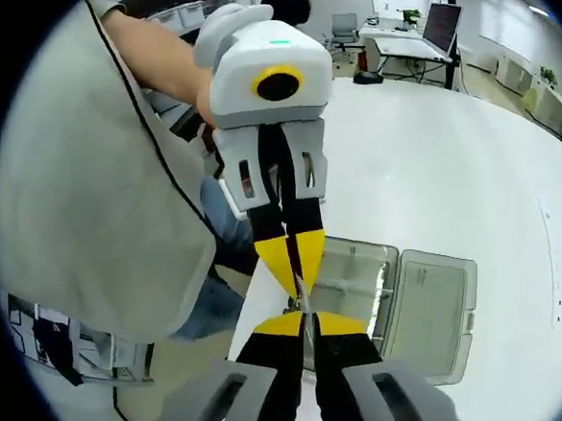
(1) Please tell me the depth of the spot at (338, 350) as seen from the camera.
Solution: 62 millimeters.
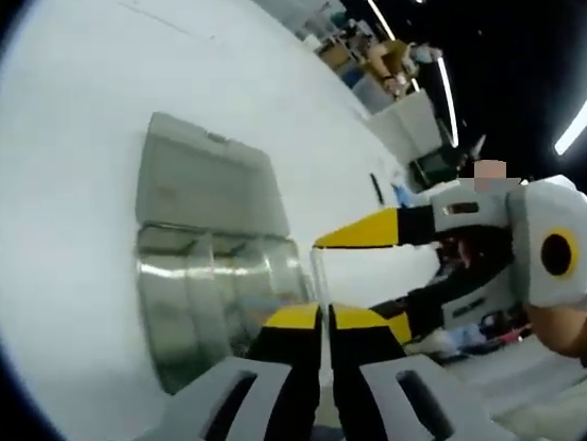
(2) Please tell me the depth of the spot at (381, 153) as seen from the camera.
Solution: 1059 millimeters.
